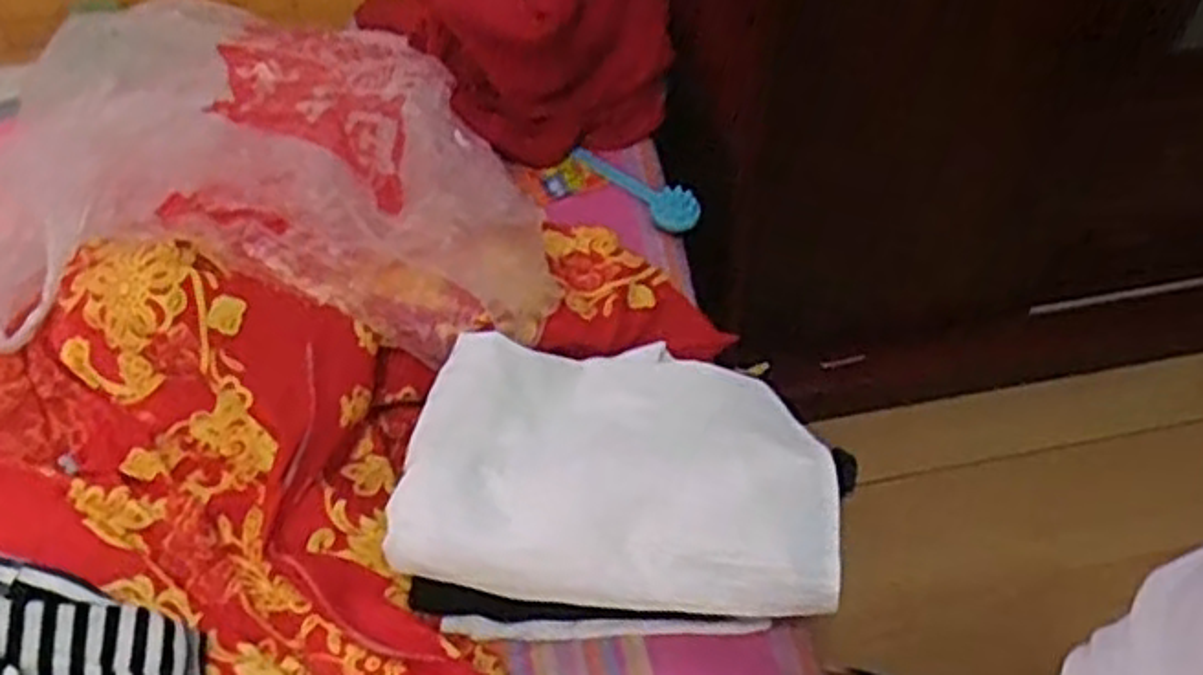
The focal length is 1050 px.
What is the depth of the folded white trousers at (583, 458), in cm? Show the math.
Endpoints: (385, 507), (840, 538)
Physical size ≈ 39.1 cm
Apparent size = √((840 - 385)² + (538 - 507)²) = 456 px
Depth = focal length · physical size / apparent size = 1050 · 39.1 / 456 = 90.0 cm
